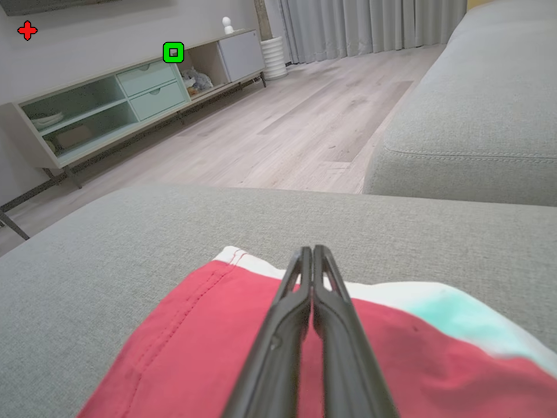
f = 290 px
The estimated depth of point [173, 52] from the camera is 2.09m.
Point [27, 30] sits 1.73m from the camera.
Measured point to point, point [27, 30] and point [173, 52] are 0.78m apart.
